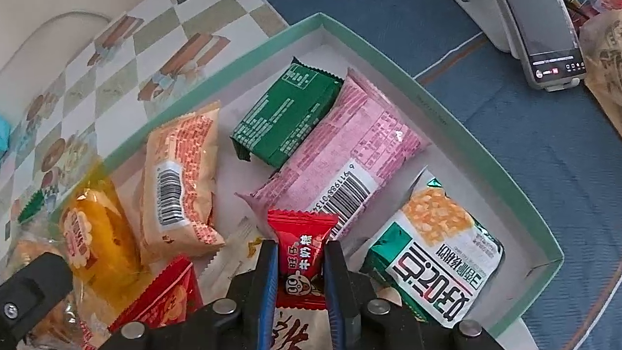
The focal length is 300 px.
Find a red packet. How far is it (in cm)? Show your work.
Location: (303, 231)
Endpoints: (297, 308), (303, 211)
Apparent size = sqrt((303 - 297)^2 + (308 - 211)^2) = 97 px
Physical size: about 4.0 cm
Distance = focal length * physical size / apparent size = 300 * 4.0 / 97 = 12.4 cm
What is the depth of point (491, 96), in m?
0.180
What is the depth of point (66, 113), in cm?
30.3
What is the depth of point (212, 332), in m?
0.067
